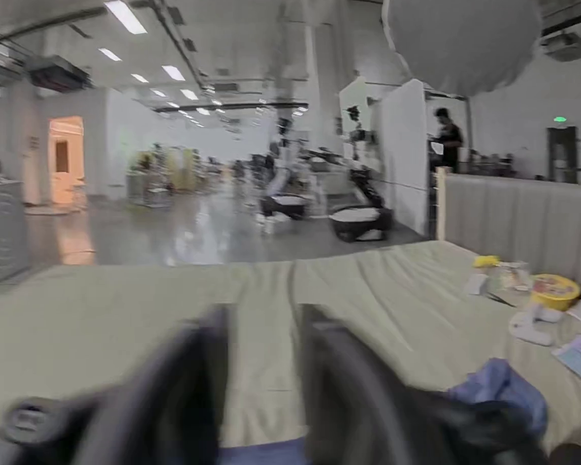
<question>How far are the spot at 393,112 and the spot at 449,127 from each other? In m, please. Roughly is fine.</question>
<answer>The distance is about 1.2 m.</answer>
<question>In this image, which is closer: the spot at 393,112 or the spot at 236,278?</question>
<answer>The spot at 236,278 is nearer.</answer>
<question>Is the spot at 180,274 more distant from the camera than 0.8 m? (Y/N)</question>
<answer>Y</answer>
